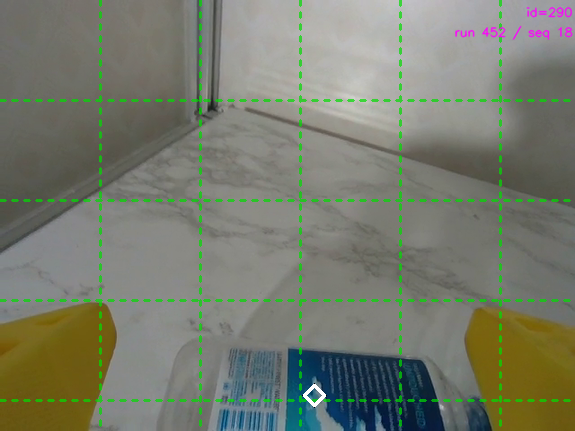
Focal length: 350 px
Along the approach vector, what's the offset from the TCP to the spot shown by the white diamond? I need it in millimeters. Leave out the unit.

17

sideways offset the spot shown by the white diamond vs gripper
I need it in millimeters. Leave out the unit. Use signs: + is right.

10

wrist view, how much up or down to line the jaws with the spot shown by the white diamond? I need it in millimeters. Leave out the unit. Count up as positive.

-58

